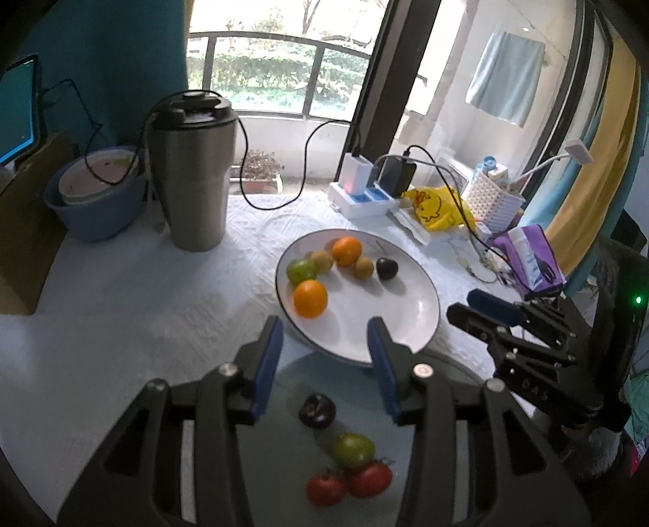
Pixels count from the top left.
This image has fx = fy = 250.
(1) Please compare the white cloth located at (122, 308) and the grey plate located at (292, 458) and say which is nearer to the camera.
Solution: grey plate
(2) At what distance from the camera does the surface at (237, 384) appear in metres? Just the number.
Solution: 0.072
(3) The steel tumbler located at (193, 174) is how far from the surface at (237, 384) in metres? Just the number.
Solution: 0.195
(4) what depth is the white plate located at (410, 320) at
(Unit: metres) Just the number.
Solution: 0.253
